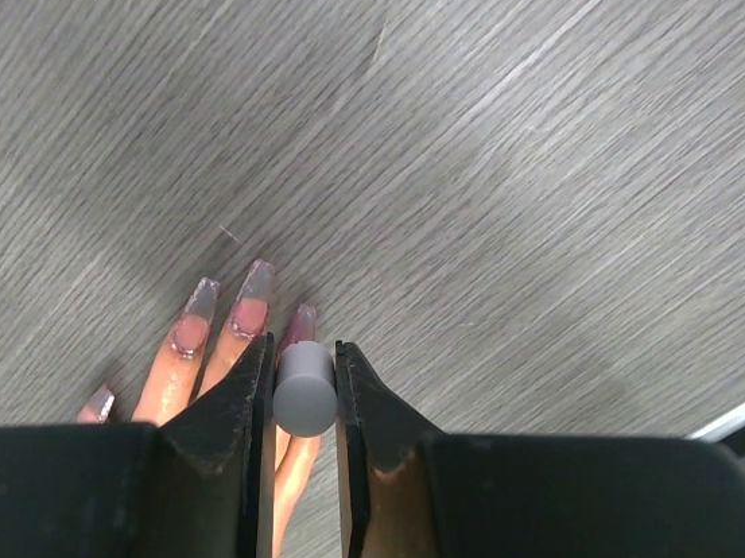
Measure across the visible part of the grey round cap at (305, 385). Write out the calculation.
Real size: about 2.4 cm
Opposite edges: (305, 341), (305, 436)
Size in pixels = 436 - 341 = 95 px
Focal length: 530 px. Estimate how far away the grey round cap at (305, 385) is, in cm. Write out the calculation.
Depth = focal length * real size / size in pixels = 530 * 2.4 / 95 = 13.4 cm
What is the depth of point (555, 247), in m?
0.17
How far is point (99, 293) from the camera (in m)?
0.18
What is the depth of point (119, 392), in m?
0.19
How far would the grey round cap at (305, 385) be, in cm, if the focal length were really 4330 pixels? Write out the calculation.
Depth = focal length * real size / size in pixels = 4330 * 2.4 / 95 = 109.4 cm
